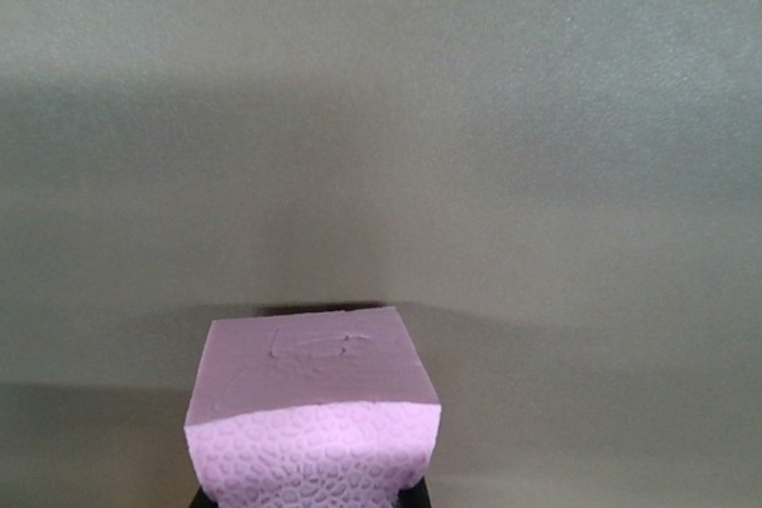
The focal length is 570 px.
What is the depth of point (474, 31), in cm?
17.1
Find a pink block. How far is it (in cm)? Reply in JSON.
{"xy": [314, 415], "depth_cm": 13.0}
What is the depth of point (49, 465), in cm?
23.0
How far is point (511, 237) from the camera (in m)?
0.19
